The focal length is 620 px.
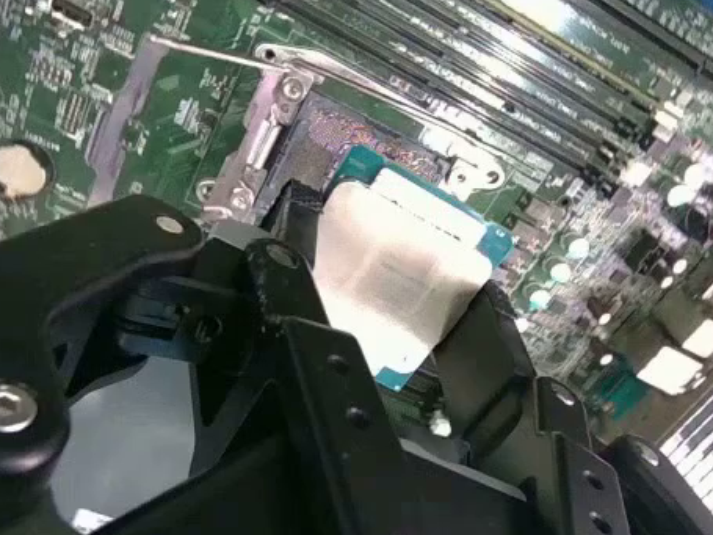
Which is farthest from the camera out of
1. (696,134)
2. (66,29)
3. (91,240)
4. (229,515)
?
(696,134)

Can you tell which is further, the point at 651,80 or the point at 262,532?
the point at 651,80

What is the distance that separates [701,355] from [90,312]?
245mm

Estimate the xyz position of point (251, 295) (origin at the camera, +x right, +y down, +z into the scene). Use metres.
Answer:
(-0.018, 0.005, 0.104)

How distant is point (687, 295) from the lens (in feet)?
0.856

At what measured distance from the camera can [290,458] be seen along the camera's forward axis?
0.079 metres

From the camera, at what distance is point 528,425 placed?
113 mm

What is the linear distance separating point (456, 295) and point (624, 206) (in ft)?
0.440

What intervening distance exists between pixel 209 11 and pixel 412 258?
4.97 inches

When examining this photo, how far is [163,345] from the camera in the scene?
10.3 cm

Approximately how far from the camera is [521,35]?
0.221 metres

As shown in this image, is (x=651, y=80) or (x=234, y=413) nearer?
(x=234, y=413)

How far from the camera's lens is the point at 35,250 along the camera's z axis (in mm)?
85

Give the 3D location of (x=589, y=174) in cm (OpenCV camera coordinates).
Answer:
(9.0, -3.5, 24.0)

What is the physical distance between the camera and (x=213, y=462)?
0.323 ft

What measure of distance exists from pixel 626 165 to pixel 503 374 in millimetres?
133

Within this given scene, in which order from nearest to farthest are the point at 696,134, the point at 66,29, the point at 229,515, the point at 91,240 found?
the point at 229,515 → the point at 91,240 → the point at 66,29 → the point at 696,134

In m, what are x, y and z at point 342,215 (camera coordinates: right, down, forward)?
(-0.003, -0.012, 0.143)

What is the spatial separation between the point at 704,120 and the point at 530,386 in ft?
0.557

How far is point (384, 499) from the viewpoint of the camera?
0.226ft

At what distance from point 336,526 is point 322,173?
186mm

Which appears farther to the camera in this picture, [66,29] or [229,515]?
[66,29]

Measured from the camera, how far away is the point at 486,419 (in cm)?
13.0
